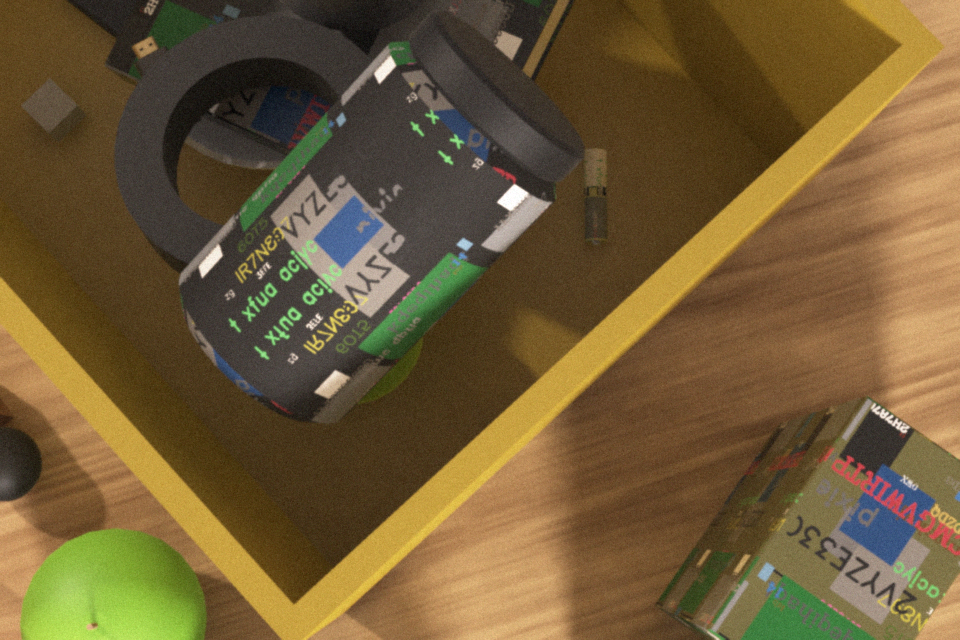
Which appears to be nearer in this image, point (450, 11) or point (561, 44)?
point (450, 11)

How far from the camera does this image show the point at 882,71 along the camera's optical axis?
56.5 centimetres

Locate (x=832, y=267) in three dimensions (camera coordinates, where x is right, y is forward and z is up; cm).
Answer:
(16.6, 77.9, 2.5)

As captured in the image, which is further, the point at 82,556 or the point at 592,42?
the point at 592,42

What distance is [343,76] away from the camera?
667 mm

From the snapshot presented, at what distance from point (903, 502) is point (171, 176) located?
31.4cm

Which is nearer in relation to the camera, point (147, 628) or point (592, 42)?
point (147, 628)

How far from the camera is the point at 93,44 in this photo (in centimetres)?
78.8

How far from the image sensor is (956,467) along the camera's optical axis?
593mm

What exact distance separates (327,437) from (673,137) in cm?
21.6

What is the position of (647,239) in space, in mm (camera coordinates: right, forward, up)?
(79, 777, 38)

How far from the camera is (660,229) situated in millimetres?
778

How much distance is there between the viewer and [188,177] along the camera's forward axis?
0.780 meters

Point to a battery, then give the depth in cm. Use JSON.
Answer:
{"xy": [595, 196], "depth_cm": 76.9}

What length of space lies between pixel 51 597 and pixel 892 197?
423 millimetres

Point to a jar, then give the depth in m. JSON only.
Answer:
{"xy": [378, 221], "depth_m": 0.551}

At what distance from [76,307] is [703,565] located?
28.4 cm

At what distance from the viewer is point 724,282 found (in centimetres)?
77.8

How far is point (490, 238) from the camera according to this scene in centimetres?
56.4
